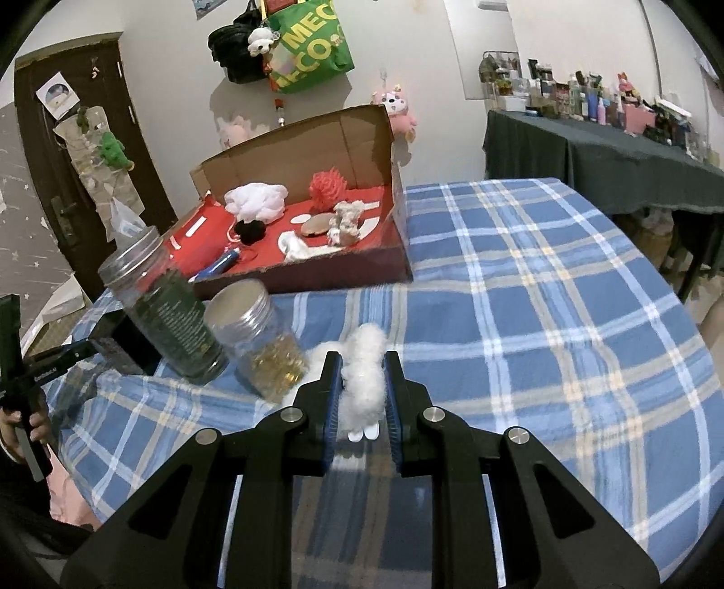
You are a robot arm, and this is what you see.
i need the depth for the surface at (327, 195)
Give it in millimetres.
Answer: around 377 mm
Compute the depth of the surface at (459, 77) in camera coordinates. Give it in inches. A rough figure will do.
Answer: around 35 in
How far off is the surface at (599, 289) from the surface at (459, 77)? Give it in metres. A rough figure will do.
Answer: around 1.17 m
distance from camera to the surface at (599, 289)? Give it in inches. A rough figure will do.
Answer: around 7 in
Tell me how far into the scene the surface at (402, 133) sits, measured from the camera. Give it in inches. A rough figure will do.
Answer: around 41 in
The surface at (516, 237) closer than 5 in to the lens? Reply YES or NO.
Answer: NO
